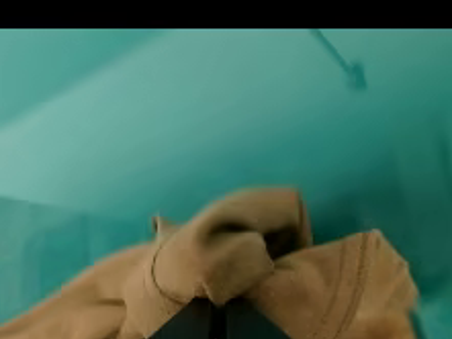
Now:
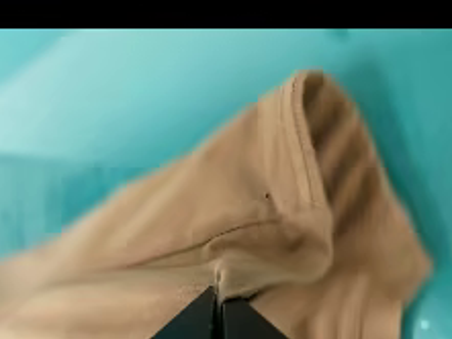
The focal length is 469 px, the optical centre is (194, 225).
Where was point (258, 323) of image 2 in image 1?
on the gripper
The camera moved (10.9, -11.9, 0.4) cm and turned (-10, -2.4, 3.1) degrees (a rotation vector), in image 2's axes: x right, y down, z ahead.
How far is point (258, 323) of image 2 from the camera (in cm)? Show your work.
Same point in image 1: it moves with the camera, so can't triangulate
Depth ≈ 13.4 cm
